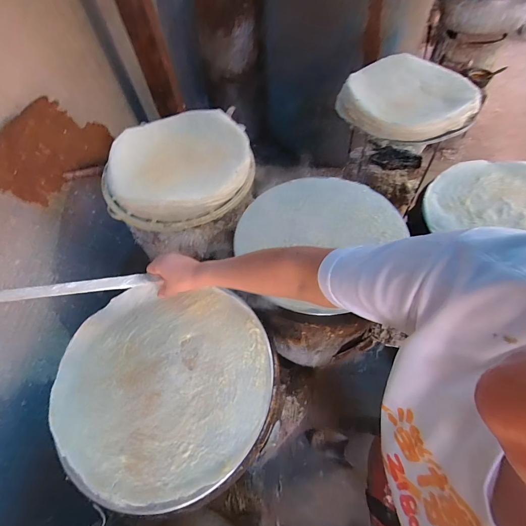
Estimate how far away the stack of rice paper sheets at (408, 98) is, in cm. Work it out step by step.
Endpoints: (346, 79), (468, 124)
True size ≈ 39.0 cm
Apparent size = √((468 − 346)² + (124 − 79)²) = 130 px
Focal length ≈ 300 px
Depth = focal length × true size ÷ apparent size = 300 × 39.0 ÷ 130 = 90.0 cm
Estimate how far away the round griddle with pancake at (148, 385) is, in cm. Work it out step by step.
Endpoints: (149, 283), (149, 515)
True size ≈ 40.5 cm
Apparent size = 515 − 283 = 232 px
Depth = focal length × true size ÷ apparent size = 300 × 40.5 ÷ 232 = 52.4 cm
